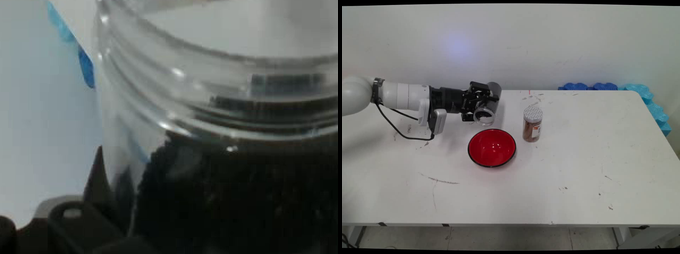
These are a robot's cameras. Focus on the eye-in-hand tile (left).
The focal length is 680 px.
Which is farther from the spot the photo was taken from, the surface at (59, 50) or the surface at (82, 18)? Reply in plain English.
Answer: The surface at (59, 50).
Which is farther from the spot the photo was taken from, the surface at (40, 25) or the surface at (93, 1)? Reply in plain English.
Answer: The surface at (40, 25).
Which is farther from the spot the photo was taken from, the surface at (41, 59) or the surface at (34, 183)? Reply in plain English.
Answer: The surface at (41, 59).
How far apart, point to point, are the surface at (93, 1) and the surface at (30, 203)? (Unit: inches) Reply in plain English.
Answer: Straight line: 9.0 inches.
